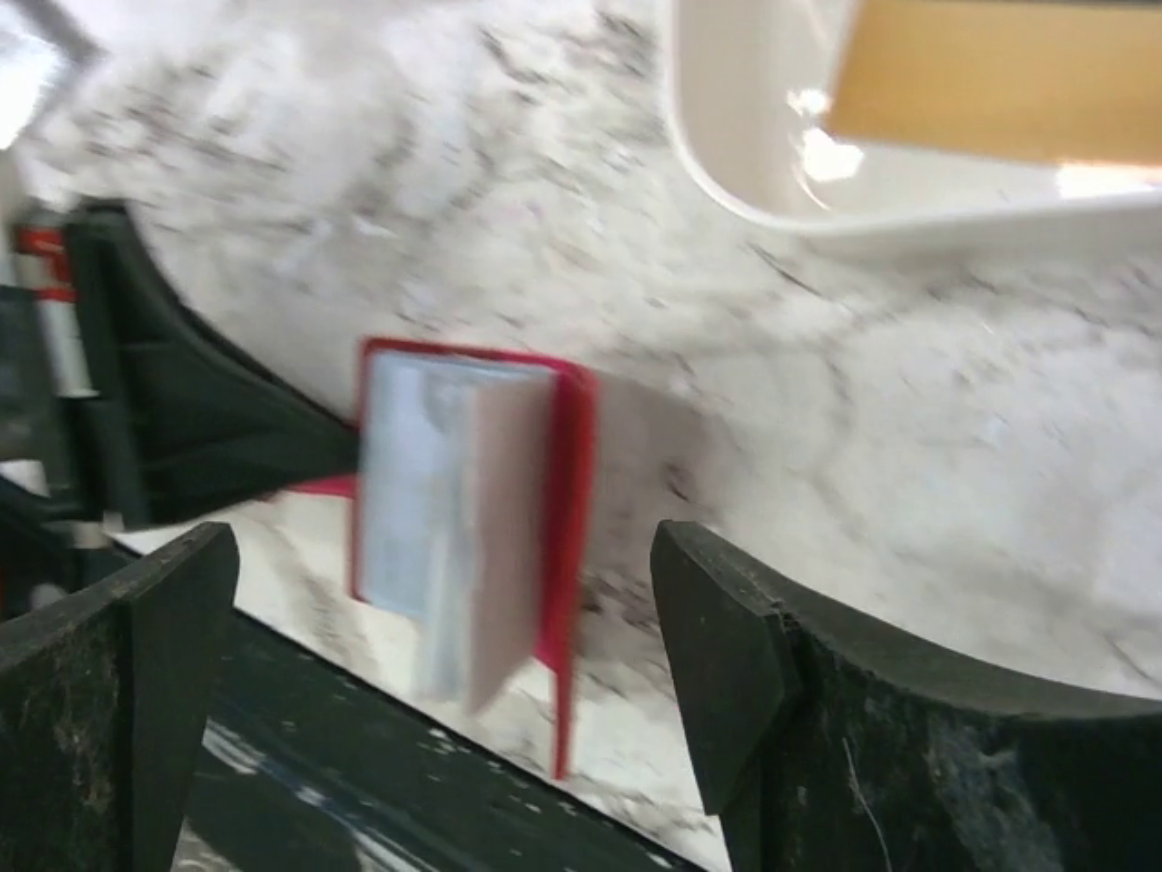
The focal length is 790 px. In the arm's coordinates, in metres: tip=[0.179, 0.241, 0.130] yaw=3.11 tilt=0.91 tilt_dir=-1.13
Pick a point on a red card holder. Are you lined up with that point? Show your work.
Red card holder: at (574, 409)
Spot straight below the gripper: (646, 466)
Offset right in the image ≈ -0.018 m
Offset up in the image ≈ 0.018 m
Image right, in the arm's axes = (cos(yaw), sin(yaw)) = (cos(3.11), sin(3.11)) = (-1.000, 0.032)
Image up, in the arm's axes = (-sin(yaw), cos(yaw)) = (-0.032, -1.000)
Move = offset right · image right + offset up · image up = -0.018 · (-1.000, 0.032) + 0.018 · (-0.032, -1.000) = (0.017, -0.019) m
New position = tip + move = (0.179, 0.241) + (0.017, -0.019) = (0.196, 0.222) m
Distance to move = √(0.017² + (-0.019)²) = 0.025 m
Lined up (within 0.02 m)? 0.025 ≥ 0.02, so no
